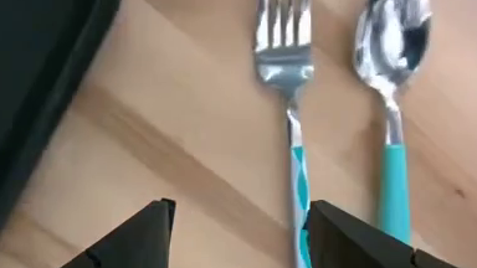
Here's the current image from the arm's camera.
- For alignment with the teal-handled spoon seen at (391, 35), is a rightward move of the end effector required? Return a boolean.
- true
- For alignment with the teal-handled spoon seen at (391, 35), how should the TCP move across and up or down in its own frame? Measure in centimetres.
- 7.6 cm to the right / 4.2 cm up
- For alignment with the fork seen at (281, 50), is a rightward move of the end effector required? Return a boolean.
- true
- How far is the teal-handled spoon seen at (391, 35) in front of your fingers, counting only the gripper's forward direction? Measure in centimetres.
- roughly 10.4 cm
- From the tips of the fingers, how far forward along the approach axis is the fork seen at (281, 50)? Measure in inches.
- roughly 4.3 in
